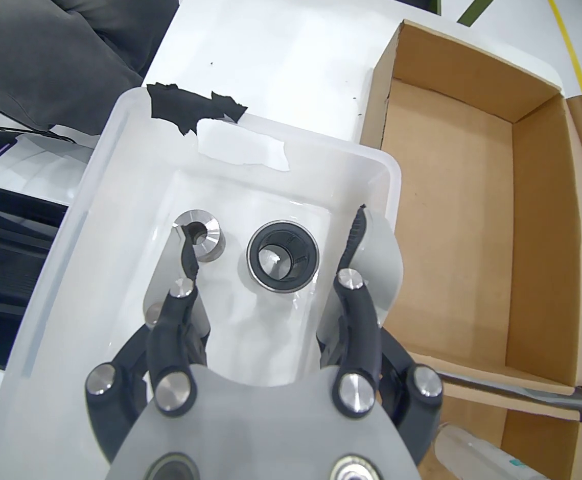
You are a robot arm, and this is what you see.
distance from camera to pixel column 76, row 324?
16 centimeters
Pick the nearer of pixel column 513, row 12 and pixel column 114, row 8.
pixel column 114, row 8
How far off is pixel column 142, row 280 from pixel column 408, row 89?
38 centimeters
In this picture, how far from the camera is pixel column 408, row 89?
30 centimeters
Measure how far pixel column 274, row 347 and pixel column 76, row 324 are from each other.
16 centimeters
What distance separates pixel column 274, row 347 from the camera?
23 centimeters
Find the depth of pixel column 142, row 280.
22 centimeters
